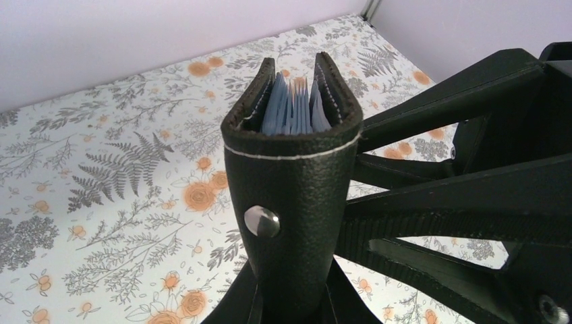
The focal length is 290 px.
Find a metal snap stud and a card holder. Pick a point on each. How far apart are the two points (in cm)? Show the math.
Metal snap stud: at (261, 219), depth ≈ 5.2 cm
Card holder: at (289, 167), depth ≈ 4.7 cm
Difference in the image plane ≈ 1.1 cm
Depth difference = 5.2 − 4.7 = 0.5 cm
Straight-line distance = √(difference in the image plane² + depth difference²) = √(1.1² + 0.5²) = 1.2 cm
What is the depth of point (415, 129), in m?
0.11
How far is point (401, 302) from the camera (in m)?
0.41
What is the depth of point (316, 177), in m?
0.05
